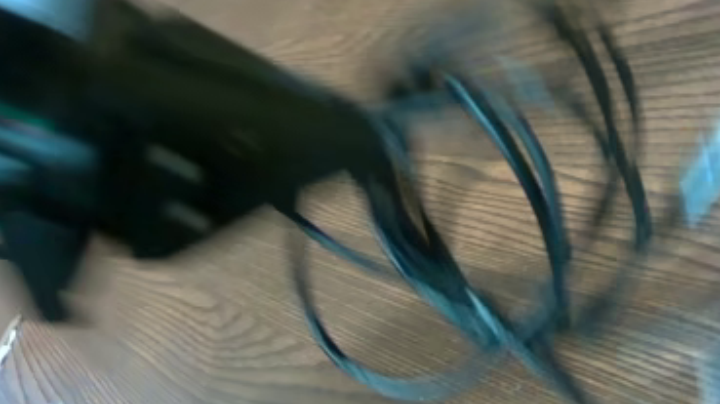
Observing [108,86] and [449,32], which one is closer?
[108,86]

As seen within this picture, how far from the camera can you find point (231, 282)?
58.5 centimetres

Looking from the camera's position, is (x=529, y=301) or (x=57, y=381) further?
(x=57, y=381)

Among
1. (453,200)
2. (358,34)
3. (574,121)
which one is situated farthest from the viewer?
(358,34)

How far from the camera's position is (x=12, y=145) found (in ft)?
0.517

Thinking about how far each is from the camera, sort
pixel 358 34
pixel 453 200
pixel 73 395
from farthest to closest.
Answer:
pixel 73 395 > pixel 358 34 > pixel 453 200

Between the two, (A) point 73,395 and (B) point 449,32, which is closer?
(B) point 449,32

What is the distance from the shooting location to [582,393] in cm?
31.3

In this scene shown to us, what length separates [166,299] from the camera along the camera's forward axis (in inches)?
25.80

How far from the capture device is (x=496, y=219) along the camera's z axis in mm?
399

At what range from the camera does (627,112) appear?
363 millimetres

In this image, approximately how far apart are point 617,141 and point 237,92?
259 millimetres

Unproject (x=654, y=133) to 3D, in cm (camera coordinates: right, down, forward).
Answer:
(16.7, -3.9, 34.4)

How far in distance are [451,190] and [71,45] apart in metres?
0.305

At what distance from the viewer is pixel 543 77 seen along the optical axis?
0.423 metres

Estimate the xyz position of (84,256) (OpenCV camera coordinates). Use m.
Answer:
(-0.078, 0.016, 0.189)

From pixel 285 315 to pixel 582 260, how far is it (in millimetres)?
253

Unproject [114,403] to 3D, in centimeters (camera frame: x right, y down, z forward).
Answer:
(-24.0, 19.8, 64.4)

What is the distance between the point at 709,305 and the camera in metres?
0.286

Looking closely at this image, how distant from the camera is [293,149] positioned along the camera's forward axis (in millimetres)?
191

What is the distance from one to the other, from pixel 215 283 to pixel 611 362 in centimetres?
39.3

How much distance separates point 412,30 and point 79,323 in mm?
529

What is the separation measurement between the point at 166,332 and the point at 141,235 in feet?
1.519
